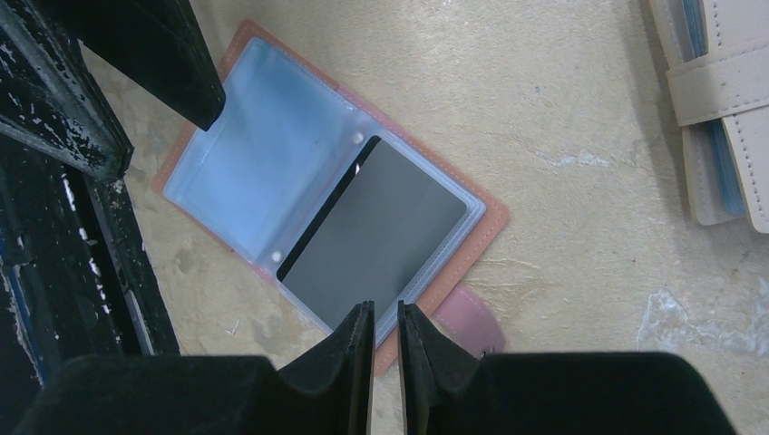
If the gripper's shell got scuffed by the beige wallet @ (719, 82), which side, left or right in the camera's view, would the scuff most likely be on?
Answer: Right
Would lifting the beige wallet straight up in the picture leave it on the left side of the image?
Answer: No
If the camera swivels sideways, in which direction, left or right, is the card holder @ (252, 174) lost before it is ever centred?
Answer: Right
